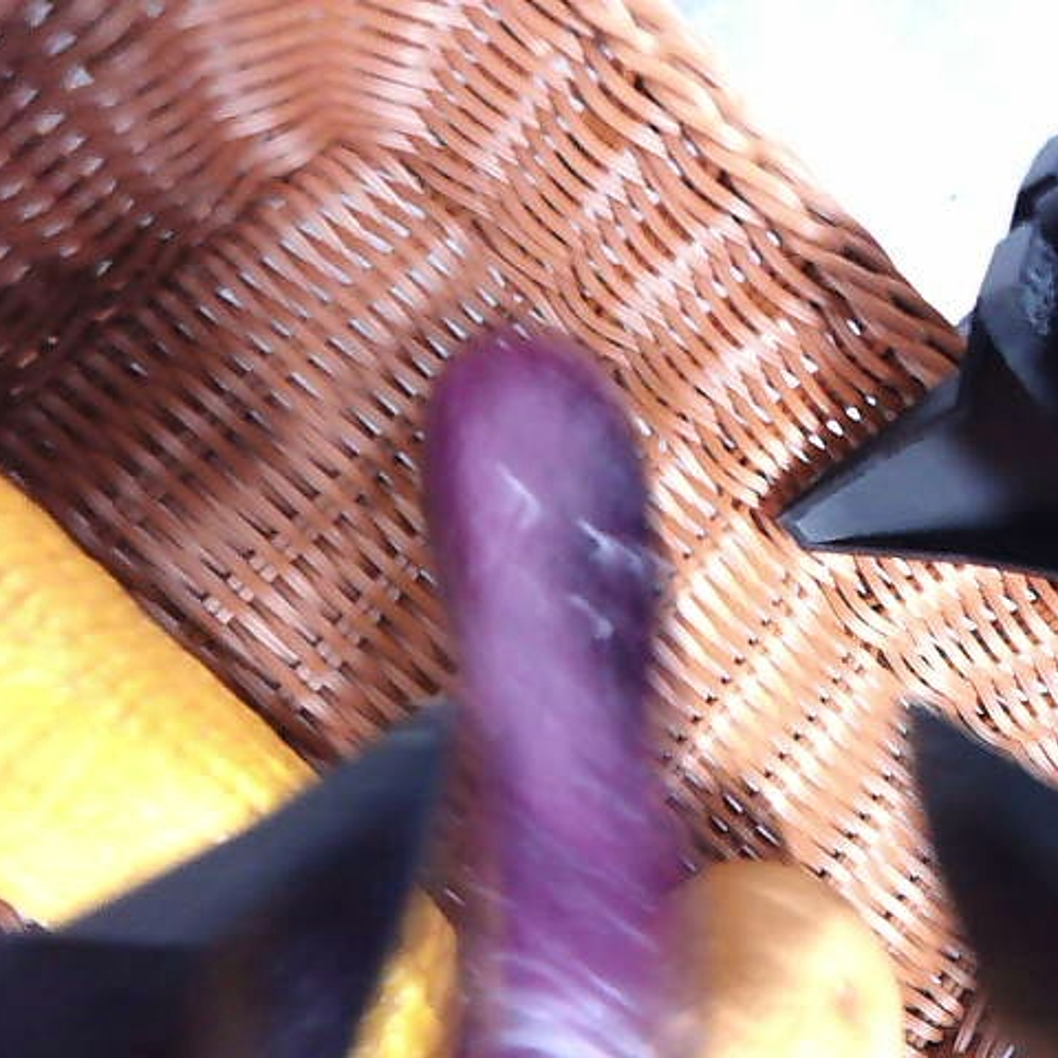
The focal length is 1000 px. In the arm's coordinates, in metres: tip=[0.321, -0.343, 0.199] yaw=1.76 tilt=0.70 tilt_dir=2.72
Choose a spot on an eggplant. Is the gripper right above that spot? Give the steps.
Eggplant: at (543, 660)
Going straight down, the gripper lands at: (671, 732)
Error right in the picture ≈ -0.018 m
Error up in the picture ≈ 0.008 m
Picture right, in the arm's axes = (cos(yaw), sin(yaw)) = (cos(1.76), sin(1.76)) = (-0.188, 0.982)
Picture up, in the arm's axes = (-sin(yaw), cos(yaw)) = (-0.982, -0.188)
Move = error right · picture right + error up · picture up = -0.018 · (-0.188, 0.982) + 0.008 · (-0.982, -0.188) = (-0.004, -0.019) m
Goal = tip + move = (0.321, -0.343) + (-0.004, -0.019) = (0.317, -0.362) m
Length of the move = √((-0.004)² + (-0.019)²) = 0.019 m
Lined up (within 0.02 m)? 0.019 < 0.02, so yes
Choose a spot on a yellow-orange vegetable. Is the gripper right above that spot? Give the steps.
Yellow-orange vegetable: at (87, 728)
Going straight down, the gripper lands at: (671, 732)
Error right in the picture ≈ -0.073 m
Error up in the picture ≈ 0.001 m
Picture right, in the arm's axes = (cos(yaw), sin(yaw)) = (cos(1.76), sin(1.76)) = (-0.188, 0.982)
Picture up, in the arm's axes = (-sin(yaw), cos(yaw)) = (-0.982, -0.188)
Move = error right · picture right + error up · picture up = -0.073 · (-0.188, 0.982) + 0.001 · (-0.982, -0.188) = (0.013, -0.072) m
Goal = tip + move = (0.321, -0.343) + (0.013, -0.072) = (0.334, -0.415) m
Length of the move = √(0.013² + (-0.072)²) = 0.073 m
Lined up (within 0.02 m)? 0.073 ≥ 0.02, so no
